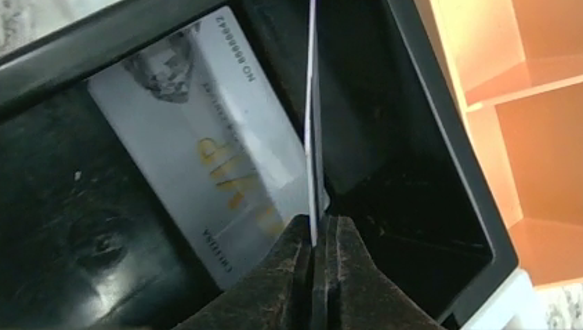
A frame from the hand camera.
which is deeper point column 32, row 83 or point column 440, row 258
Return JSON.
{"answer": "point column 440, row 258"}
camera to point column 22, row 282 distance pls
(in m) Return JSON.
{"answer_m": 0.184}
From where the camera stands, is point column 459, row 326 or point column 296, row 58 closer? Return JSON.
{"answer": "point column 459, row 326"}
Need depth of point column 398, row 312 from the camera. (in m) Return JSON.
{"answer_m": 0.086}
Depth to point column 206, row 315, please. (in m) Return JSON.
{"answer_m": 0.087}
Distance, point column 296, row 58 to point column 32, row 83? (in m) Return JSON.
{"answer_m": 0.102}
